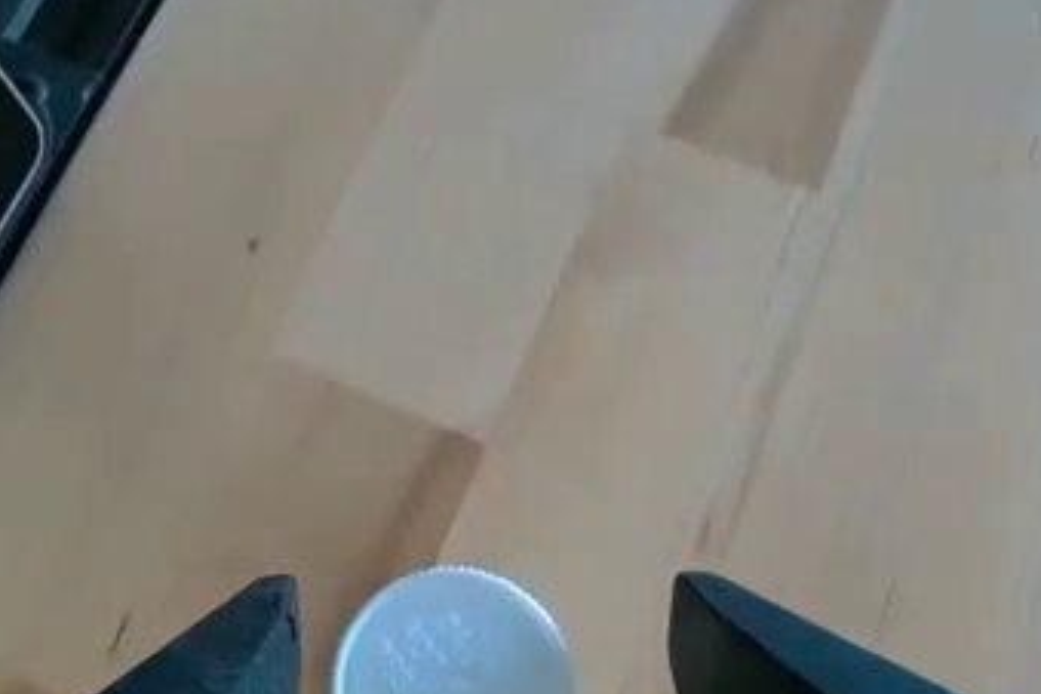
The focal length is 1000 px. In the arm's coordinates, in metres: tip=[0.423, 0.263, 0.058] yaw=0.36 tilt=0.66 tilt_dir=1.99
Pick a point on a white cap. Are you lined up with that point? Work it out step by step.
White cap: pixel (452, 692)
Spot straight below the gripper: (502, 611)
Error right in the picture ≈ -0.005 m
Error up in the picture ≈ -0.009 m
Picture right, in the arm's axes = (cos(yaw), sin(yaw)) = (cos(0.36), sin(0.36)) = (0.936, 0.352)
Picture up, in the arm's axes = (-sin(yaw), cos(yaw)) = (-0.352, 0.936)
Move = error right × picture right + error up × picture up = -0.005 × (0.936, 0.352) + (-0.009) × (-0.352, 0.936) = (-0.002, -0.010) m
Goal = tip + move = (0.423, 0.263) + (-0.002, -0.010) = (0.421, 0.253) m
Distance to move = √((-0.002)² + (-0.010)²) = 0.010 m
Lined up (within 0.02 m)? 0.010 < 0.02, so yes
